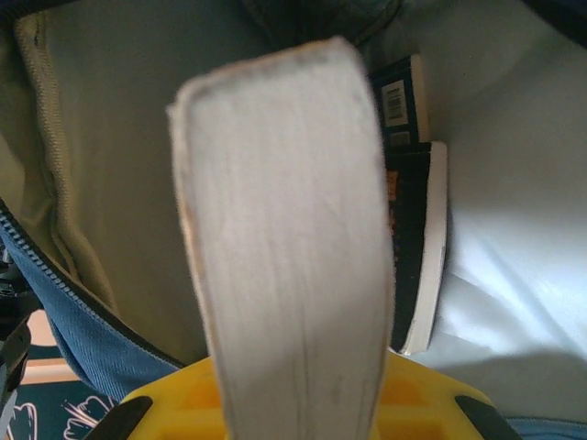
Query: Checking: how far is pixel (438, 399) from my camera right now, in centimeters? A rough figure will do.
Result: approx. 6 cm
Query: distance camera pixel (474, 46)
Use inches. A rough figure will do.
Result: approx. 7 in
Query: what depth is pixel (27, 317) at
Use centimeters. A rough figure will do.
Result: approx. 30 cm
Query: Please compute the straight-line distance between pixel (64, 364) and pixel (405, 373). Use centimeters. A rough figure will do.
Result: approx. 85 cm
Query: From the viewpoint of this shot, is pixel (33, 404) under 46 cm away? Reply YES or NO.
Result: NO
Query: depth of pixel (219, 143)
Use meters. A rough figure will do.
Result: approx. 0.05 m
